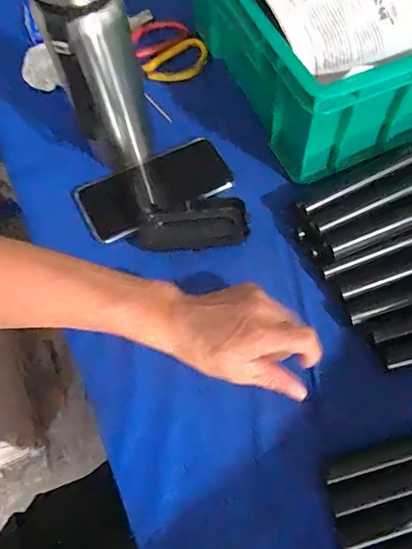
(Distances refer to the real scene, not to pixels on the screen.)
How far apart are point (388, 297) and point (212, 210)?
206 mm

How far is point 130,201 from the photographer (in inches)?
20.16

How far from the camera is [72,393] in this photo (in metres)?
1.151

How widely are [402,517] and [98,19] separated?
1.545 ft

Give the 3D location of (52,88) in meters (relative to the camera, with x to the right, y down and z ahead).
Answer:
(-0.182, -0.228, 0.587)

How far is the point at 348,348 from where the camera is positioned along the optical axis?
43.2cm

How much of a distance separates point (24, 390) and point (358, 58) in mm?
1026

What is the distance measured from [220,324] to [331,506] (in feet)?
0.583

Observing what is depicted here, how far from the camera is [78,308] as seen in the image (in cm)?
39.3

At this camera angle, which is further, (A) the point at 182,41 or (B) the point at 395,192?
(A) the point at 182,41

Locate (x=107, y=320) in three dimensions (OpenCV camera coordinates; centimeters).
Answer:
(-7.9, 3.8, 40.1)

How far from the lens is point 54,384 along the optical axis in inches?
45.19

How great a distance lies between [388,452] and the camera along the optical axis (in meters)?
0.385

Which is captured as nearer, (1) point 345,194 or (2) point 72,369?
(1) point 345,194

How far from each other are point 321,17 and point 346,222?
7.83 inches

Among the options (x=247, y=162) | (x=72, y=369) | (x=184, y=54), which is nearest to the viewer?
(x=247, y=162)

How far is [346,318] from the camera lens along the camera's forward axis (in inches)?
17.40

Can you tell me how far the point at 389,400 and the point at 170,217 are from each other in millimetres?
287

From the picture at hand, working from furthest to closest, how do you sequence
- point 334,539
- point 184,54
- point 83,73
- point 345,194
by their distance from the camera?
point 184,54 > point 345,194 > point 83,73 > point 334,539

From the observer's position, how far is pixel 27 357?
45.28 inches

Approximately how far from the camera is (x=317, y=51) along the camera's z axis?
16.60 inches

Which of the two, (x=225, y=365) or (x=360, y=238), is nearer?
(x=225, y=365)

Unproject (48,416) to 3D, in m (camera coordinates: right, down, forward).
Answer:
(-0.354, 0.328, 1.131)
